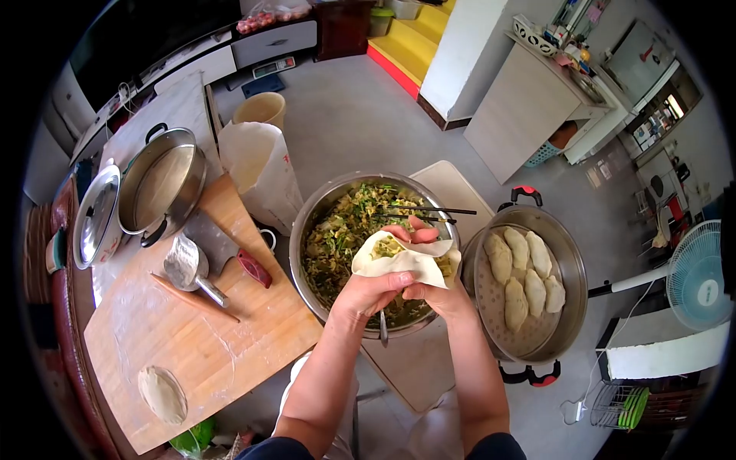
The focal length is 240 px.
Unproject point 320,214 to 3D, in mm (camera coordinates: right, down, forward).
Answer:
(-134, -58, 509)

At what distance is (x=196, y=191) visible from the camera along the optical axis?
469 mm

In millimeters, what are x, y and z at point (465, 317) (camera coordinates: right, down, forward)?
(124, 113, 317)

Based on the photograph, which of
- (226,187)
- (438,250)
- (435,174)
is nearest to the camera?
(438,250)

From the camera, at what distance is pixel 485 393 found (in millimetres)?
286

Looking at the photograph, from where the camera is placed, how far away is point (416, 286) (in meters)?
0.302

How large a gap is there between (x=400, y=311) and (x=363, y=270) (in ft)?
0.764

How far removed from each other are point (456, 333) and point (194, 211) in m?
0.655

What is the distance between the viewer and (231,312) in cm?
40.7

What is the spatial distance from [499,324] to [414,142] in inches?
42.60

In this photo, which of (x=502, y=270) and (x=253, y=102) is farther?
(x=253, y=102)

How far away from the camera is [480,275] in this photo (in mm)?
481

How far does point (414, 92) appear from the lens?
131.6cm

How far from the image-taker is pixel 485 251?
1.628 feet

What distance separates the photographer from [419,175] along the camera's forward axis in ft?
2.113

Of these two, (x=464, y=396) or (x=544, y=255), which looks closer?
(x=464, y=396)

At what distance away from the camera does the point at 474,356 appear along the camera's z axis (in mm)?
310

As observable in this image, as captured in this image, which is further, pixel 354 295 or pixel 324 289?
pixel 324 289

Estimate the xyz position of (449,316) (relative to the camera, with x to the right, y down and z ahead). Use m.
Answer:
(0.103, 0.114, 0.331)

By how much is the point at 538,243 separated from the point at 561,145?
43.12 inches

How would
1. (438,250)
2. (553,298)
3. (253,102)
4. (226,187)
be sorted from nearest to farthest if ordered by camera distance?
(438,250)
(553,298)
(226,187)
(253,102)

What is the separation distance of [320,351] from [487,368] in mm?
254

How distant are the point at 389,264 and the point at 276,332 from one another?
299mm
